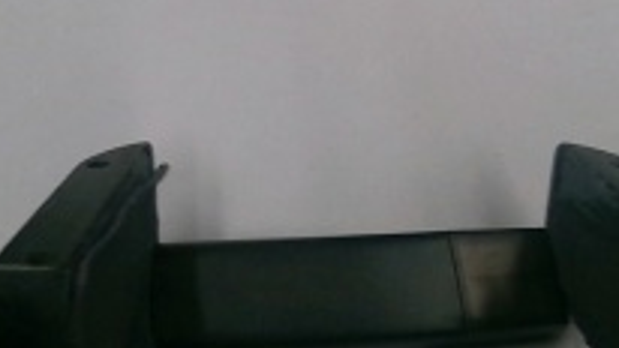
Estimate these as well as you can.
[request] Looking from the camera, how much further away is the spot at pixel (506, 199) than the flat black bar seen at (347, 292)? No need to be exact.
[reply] 1 inch
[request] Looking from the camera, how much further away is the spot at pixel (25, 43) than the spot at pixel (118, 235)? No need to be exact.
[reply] 2 inches
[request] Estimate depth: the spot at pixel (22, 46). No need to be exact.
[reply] 5 inches
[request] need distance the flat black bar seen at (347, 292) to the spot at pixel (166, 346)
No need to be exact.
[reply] 1 inch
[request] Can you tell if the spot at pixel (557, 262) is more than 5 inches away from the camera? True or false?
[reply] False
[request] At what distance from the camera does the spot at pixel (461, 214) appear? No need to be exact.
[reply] 4 inches
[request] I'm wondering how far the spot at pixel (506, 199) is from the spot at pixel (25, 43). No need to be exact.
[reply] 4 inches
